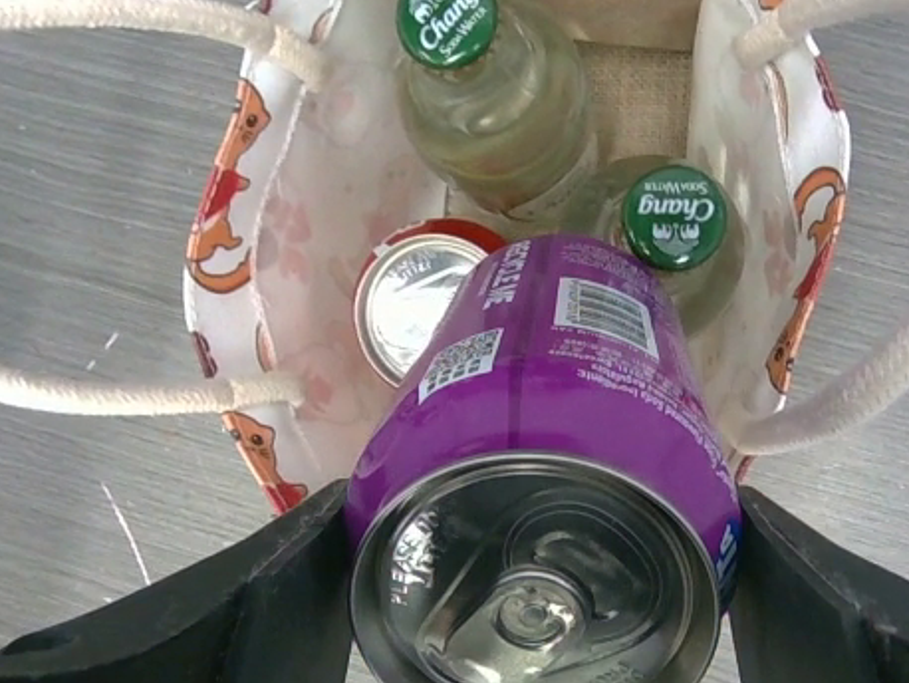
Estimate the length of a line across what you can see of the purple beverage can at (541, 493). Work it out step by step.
Physical span ~ 6.1 cm
Endpoints: (348, 493), (735, 493)
Apparent span = 735 - 348 = 387 px
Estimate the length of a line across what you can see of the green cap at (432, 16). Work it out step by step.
Physical span ~ 2.5 cm
Endpoints: (397, 16), (497, 16)
Apparent span = 497 - 397 = 100 px
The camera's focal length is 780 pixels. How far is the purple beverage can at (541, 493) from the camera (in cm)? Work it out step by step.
Depth = focal length * physical span / apparent span = 780 * 6.1 / 387 = 12.3 cm
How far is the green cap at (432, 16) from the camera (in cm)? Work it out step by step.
Depth = focal length * physical span / apparent span = 780 * 2.5 / 100 = 19.5 cm
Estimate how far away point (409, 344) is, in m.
0.262
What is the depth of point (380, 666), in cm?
12.1
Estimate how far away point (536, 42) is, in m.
0.234
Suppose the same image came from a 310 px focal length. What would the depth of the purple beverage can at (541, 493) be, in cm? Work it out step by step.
Depth = focal length * physical span / apparent span = 310 * 6.1 / 387 = 4.9 cm
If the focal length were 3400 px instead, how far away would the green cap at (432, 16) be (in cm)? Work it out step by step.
Depth = focal length * physical span / apparent span = 3400 * 2.5 / 100 = 85.0 cm
